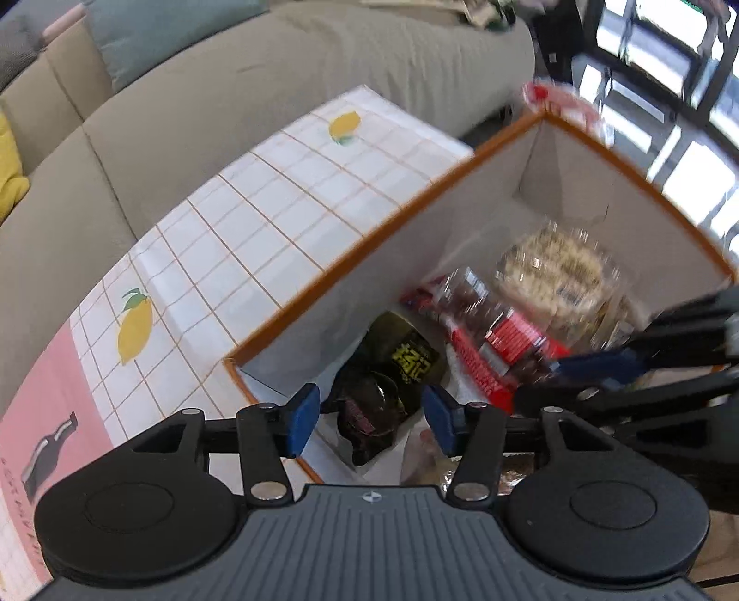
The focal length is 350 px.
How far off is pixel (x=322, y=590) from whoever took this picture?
Approximately 37 mm
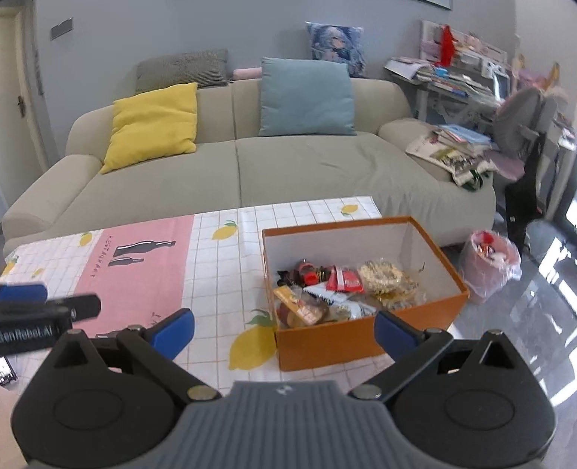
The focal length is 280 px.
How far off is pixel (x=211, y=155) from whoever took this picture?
Approximately 1081 mm
